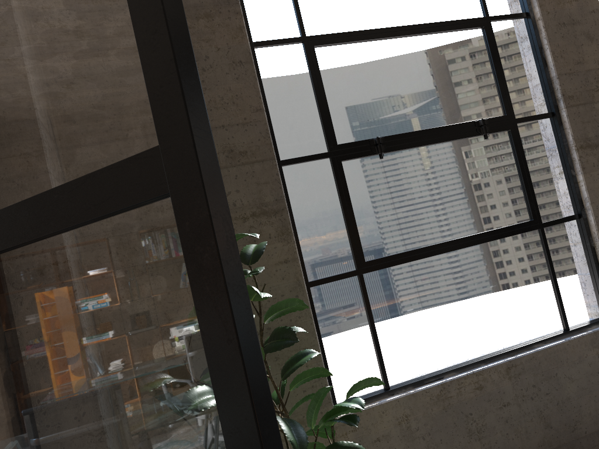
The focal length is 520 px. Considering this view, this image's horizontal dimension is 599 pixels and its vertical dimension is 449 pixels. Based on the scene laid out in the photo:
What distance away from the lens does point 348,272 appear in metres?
2.64

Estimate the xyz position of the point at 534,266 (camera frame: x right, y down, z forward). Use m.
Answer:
(1.34, 0.24, 2.95)

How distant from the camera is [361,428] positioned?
250 centimetres

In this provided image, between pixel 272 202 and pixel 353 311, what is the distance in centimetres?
69

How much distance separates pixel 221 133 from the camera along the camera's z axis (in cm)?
248

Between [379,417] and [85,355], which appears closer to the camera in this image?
[85,355]

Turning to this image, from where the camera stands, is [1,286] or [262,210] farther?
[262,210]

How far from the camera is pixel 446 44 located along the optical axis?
2957mm

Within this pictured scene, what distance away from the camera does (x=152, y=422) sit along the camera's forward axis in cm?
57

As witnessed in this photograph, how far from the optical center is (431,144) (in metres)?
2.86

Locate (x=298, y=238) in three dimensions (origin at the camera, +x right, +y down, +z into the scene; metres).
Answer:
(-0.01, 0.07, 2.57)

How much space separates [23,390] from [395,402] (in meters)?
2.17

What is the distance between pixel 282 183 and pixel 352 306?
0.71 meters

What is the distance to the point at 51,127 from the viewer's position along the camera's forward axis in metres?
0.61

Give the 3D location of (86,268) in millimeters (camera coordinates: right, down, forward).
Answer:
(-245, 51, 599)

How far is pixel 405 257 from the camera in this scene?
8.96 ft

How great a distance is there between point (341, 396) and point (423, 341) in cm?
52

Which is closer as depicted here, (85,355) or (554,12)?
(85,355)

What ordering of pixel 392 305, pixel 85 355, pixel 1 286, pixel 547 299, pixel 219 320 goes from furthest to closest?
pixel 547 299 → pixel 392 305 → pixel 1 286 → pixel 85 355 → pixel 219 320

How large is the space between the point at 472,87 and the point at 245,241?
1.60 metres

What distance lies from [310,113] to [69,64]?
7.09 ft

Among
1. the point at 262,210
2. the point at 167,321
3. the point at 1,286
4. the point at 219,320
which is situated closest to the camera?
the point at 219,320

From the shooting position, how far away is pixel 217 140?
2.47 m
